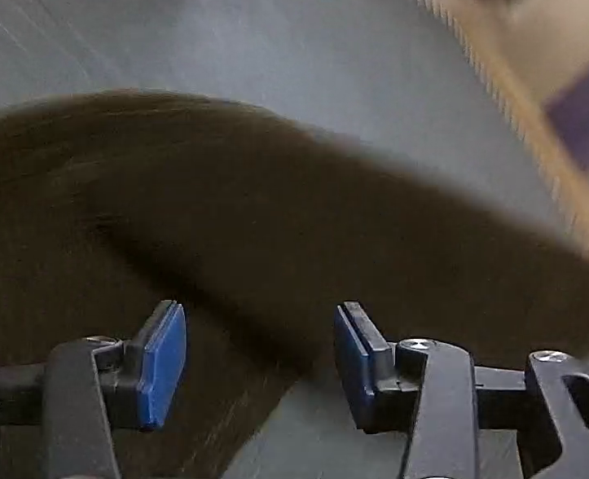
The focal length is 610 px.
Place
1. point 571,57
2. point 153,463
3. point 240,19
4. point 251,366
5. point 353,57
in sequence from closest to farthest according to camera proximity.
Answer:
point 153,463, point 251,366, point 240,19, point 353,57, point 571,57

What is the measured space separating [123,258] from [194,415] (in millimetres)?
97

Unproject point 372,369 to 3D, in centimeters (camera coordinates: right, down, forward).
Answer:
(1.4, 2.3, 10.5)

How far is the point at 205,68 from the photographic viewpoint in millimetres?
565

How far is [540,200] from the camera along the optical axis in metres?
1.05

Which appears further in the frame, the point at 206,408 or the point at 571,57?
the point at 571,57

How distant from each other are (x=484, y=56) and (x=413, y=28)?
35.3 cm

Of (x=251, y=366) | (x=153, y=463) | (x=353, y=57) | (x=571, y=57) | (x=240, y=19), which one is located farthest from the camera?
(x=571, y=57)

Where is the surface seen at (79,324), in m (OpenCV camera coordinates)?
(-0.107, 0.044, 0.288)

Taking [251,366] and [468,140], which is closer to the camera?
[251,366]

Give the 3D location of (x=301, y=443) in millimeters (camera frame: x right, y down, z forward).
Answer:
(5, 119, 338)

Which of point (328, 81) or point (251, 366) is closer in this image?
point (251, 366)

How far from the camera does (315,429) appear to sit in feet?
1.15

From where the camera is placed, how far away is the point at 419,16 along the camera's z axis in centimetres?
134.4

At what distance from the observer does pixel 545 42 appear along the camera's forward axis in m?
1.58

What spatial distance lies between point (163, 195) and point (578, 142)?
1391 mm

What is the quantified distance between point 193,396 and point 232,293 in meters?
0.07

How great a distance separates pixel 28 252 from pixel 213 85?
1.015ft

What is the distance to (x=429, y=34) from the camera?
4.245 ft

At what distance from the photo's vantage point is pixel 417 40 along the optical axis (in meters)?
1.18

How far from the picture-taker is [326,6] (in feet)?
3.05

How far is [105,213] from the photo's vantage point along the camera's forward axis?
0.34 meters

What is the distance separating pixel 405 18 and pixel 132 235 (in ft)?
3.50
